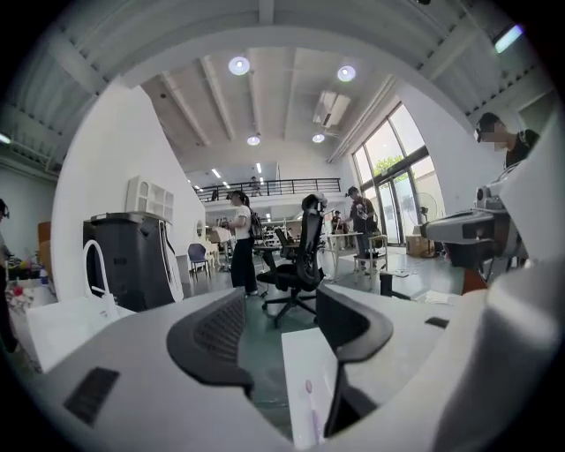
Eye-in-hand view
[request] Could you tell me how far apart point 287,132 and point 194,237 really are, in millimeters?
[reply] 6045 mm
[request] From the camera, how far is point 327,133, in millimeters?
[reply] 5136 mm
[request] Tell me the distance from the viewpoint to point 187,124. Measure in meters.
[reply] 4.08 m
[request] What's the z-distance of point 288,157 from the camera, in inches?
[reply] 246 in
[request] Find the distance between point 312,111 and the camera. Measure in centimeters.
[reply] 453 cm
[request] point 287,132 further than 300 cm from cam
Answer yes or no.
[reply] yes
